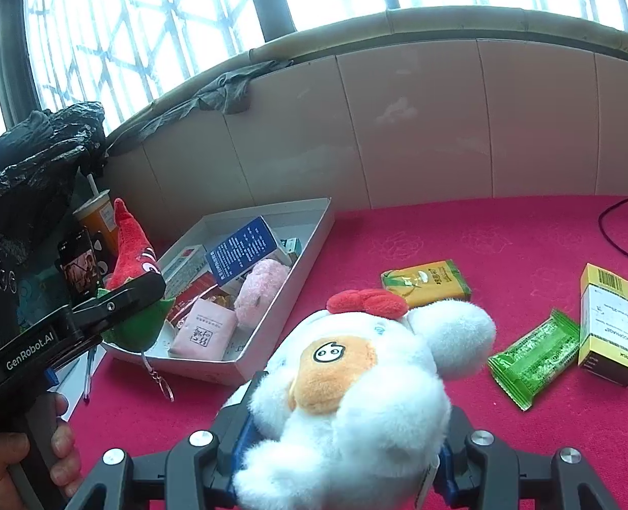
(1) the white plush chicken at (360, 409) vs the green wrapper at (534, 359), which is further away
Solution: the green wrapper
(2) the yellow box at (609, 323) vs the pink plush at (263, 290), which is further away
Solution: the pink plush
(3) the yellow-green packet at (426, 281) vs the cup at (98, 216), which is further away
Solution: the cup
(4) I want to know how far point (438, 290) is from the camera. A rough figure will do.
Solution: 26cm
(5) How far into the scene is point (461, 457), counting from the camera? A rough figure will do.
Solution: 6cm
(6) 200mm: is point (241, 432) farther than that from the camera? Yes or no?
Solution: no
